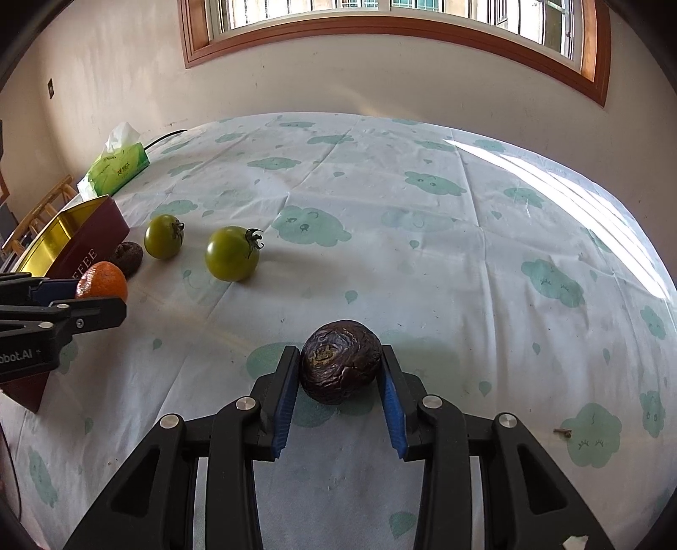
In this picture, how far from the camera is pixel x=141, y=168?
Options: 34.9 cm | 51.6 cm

34.9 cm

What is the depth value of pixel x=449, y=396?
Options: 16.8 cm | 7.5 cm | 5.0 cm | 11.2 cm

11.2 cm

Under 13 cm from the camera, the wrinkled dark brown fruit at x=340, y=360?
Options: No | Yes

Yes

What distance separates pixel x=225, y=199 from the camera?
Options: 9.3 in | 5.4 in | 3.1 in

9.3 in

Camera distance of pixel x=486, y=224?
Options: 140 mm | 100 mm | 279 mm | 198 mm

198 mm

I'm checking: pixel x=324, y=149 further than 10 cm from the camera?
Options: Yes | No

Yes

